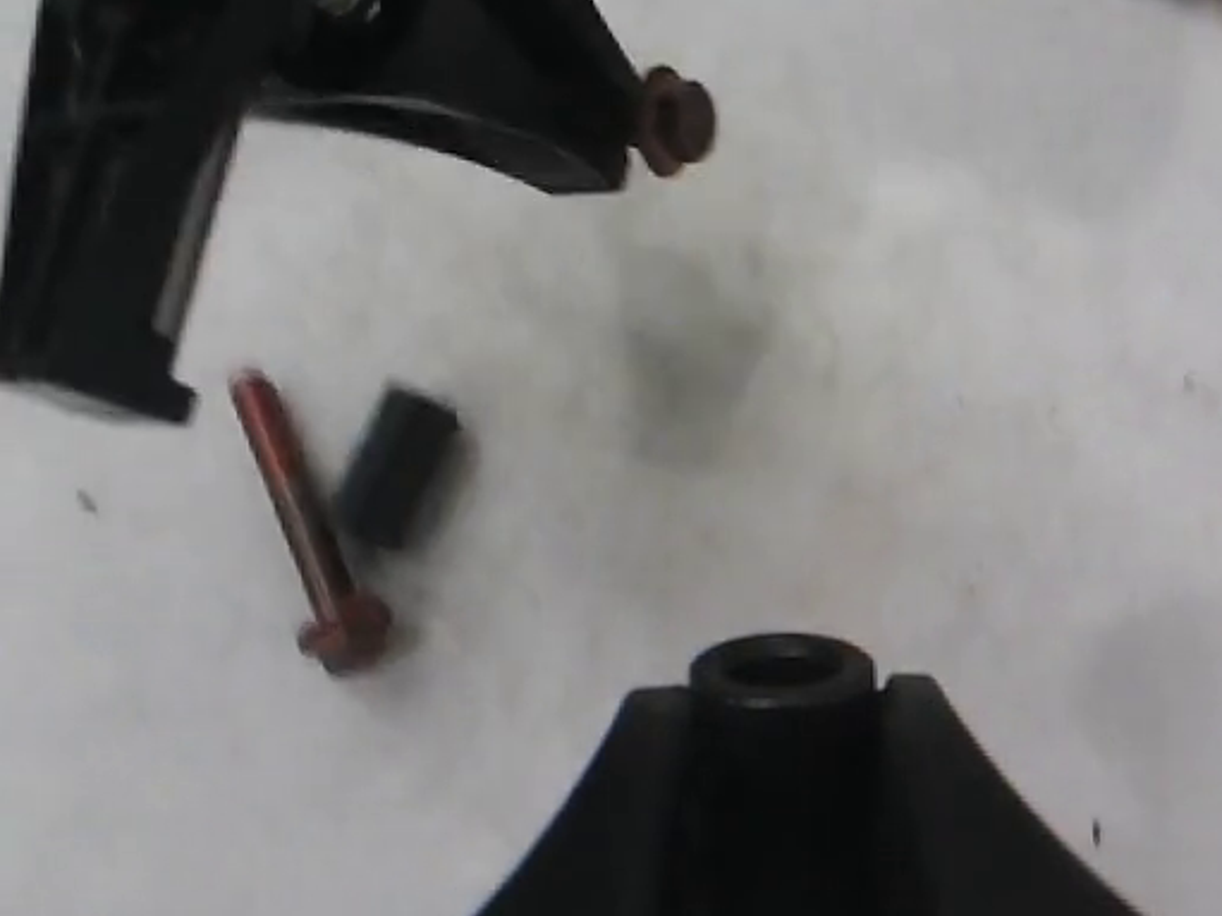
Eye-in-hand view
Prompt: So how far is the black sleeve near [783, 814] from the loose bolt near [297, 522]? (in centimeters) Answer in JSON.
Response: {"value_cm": 16}

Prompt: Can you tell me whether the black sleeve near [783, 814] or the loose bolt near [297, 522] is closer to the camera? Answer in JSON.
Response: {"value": "black sleeve"}

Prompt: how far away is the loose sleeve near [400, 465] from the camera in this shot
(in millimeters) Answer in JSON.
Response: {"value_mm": 232}

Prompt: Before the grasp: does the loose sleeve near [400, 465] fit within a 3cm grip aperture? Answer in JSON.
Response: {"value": true}

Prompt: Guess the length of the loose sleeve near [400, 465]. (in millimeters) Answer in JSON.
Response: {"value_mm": 34}

